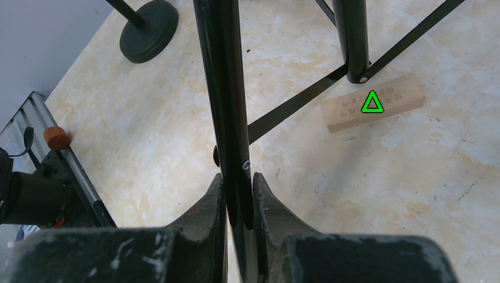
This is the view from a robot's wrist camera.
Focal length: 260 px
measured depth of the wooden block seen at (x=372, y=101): 20.6 centimetres
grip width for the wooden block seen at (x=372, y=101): 2.7 centimetres
